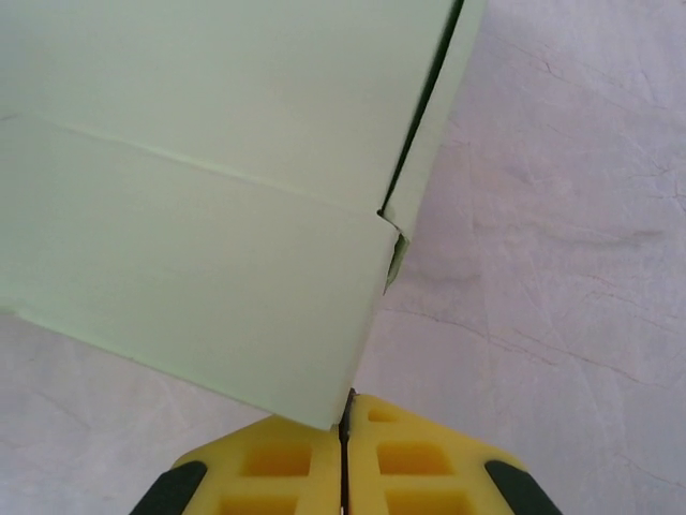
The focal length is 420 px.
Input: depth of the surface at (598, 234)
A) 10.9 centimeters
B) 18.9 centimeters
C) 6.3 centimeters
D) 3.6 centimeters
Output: B
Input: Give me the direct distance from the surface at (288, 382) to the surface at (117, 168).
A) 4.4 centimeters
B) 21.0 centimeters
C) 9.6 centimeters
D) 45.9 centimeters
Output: A
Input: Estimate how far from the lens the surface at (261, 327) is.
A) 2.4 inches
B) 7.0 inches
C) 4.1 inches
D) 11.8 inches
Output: A
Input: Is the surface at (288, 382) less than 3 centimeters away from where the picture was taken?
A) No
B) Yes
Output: A
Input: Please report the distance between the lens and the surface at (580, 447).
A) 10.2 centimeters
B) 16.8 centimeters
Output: B
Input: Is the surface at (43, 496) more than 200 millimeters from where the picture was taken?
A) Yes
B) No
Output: B
